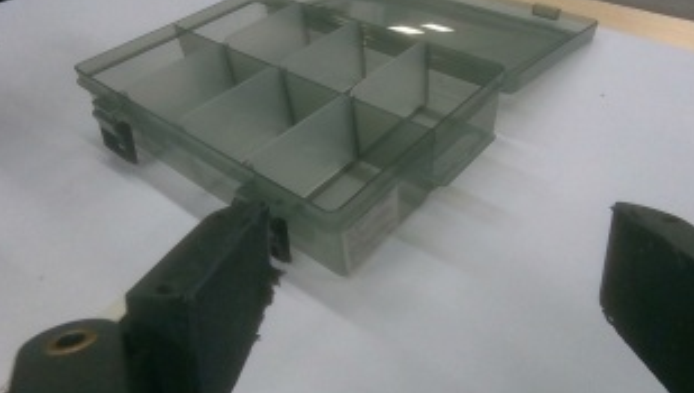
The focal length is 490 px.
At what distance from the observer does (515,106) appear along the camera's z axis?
28.6 centimetres

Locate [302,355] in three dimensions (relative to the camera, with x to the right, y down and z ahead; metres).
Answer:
(-0.016, 0.060, 0.187)

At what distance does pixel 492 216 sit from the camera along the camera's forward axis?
22.6 centimetres

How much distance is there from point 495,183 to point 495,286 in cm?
6.3

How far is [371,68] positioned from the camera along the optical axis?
30.5 cm

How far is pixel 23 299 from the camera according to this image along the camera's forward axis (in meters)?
0.221

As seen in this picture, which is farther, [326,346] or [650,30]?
[650,30]

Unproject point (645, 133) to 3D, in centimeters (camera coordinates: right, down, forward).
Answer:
(16.7, -3.5, 25.7)

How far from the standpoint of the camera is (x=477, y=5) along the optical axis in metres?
0.383

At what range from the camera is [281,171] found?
22.0cm

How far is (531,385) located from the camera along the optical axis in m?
0.168

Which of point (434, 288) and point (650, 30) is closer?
point (434, 288)

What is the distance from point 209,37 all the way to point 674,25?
1.210 feet

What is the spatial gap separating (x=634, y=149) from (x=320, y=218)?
18.2 centimetres

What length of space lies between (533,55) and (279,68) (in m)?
0.176

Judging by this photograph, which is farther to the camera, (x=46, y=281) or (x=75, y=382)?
(x=46, y=281)

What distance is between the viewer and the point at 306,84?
0.251m

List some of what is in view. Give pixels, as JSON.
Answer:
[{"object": "box", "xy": [299, 106]}]
